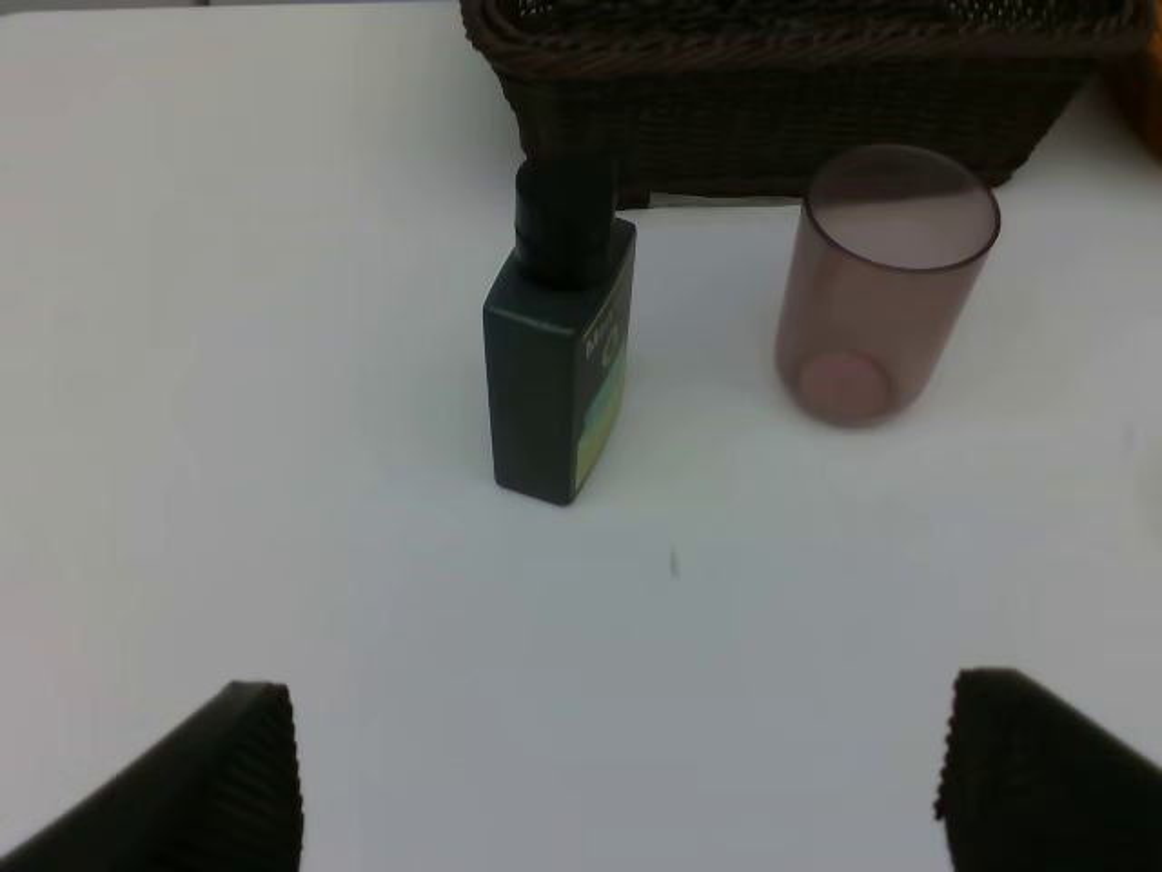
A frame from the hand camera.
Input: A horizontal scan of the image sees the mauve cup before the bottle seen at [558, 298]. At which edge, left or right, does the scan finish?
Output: left
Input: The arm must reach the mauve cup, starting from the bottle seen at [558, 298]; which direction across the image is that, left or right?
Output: right
